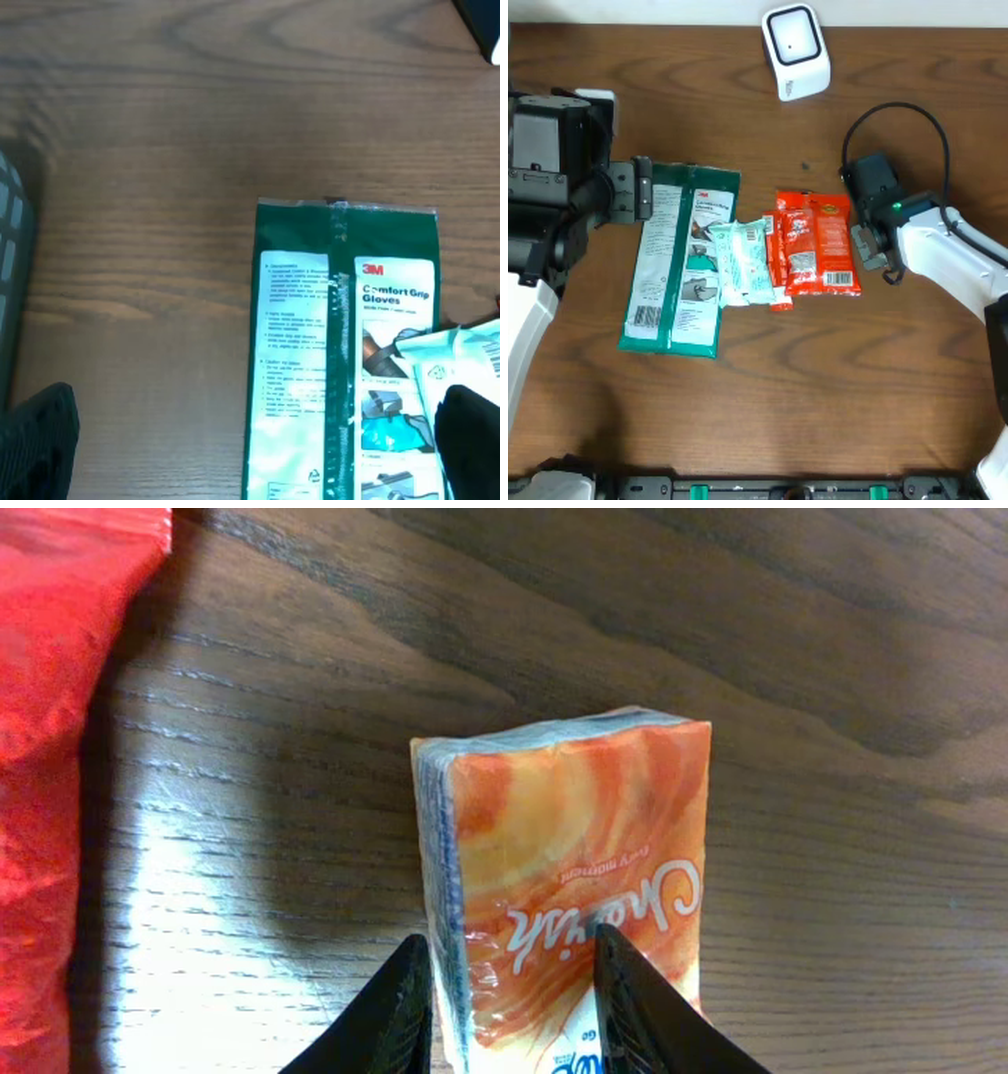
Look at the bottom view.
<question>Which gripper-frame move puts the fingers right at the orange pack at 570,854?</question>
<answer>right by 12 mm; up by 25 mm; forward by 3 mm</answer>
